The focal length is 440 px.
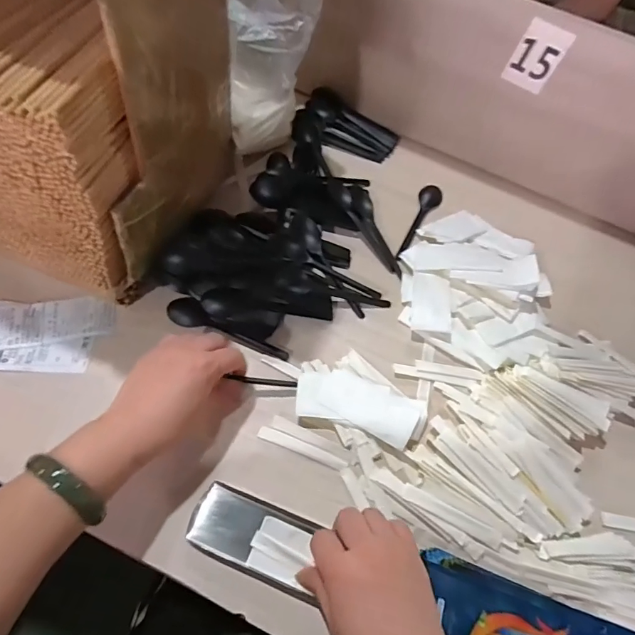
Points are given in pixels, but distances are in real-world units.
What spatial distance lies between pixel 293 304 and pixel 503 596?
1.102 feet

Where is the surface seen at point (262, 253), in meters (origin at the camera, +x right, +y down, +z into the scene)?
(-0.061, -0.071, 0.492)

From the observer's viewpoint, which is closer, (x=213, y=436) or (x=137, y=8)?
(x=137, y=8)

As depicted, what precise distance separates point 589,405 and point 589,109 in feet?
1.195

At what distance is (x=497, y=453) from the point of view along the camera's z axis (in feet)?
1.434

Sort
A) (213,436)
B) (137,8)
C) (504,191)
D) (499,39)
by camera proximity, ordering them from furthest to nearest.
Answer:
(504,191), (499,39), (213,436), (137,8)

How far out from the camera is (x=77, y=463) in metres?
0.323

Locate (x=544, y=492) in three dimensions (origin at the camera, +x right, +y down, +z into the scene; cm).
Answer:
(21.9, 16.9, 42.7)

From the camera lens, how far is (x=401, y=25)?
53.8 cm

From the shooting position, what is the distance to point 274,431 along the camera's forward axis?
436mm

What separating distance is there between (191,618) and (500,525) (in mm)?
298

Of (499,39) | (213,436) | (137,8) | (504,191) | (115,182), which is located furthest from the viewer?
(504,191)

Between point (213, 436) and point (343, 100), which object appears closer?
point (213, 436)

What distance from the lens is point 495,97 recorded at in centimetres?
58.8

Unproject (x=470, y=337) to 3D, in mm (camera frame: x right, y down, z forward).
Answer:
(172, 22, 498)

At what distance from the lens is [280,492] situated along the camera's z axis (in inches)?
16.29

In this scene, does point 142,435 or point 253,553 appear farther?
point 253,553

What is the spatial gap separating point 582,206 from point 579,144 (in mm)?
86

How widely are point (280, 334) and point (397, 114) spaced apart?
377mm

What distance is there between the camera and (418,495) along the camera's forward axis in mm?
413

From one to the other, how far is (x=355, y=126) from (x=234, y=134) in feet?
0.621

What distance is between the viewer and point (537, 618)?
0.374 m

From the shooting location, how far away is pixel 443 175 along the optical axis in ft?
2.106
